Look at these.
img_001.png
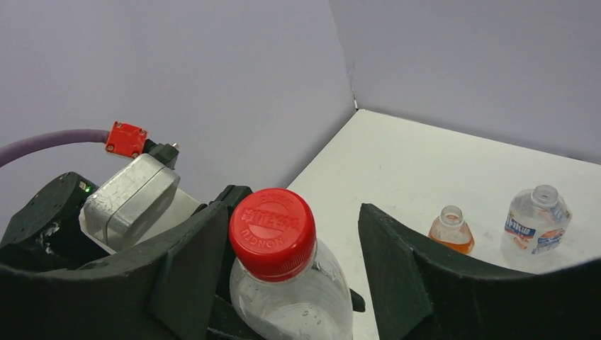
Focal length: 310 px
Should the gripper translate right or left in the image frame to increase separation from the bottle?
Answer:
Left.
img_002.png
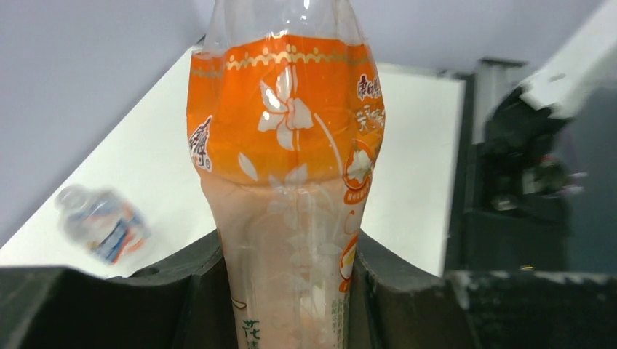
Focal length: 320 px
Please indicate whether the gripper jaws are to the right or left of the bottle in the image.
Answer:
Right.
